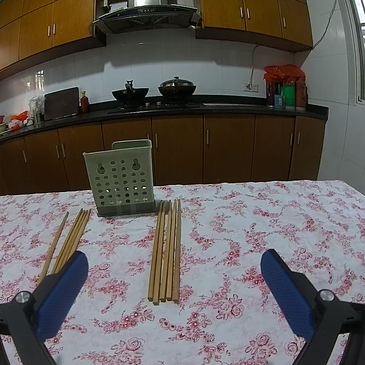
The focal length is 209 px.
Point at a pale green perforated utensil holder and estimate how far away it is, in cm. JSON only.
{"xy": [123, 184], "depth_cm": 39.8}
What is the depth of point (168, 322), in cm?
21.1
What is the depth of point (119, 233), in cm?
37.1
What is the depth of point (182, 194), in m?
0.505
